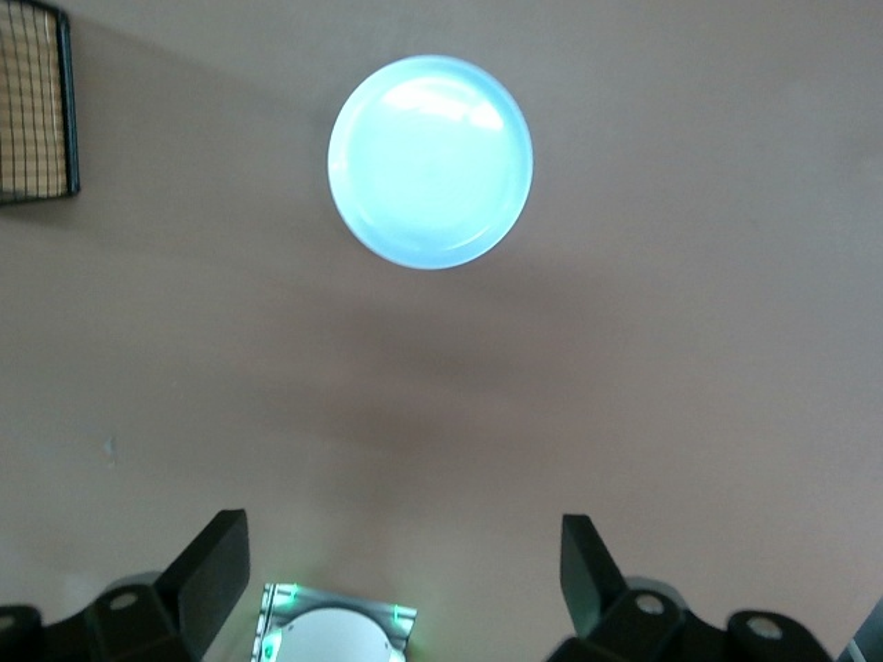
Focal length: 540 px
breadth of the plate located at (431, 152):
18.6 cm
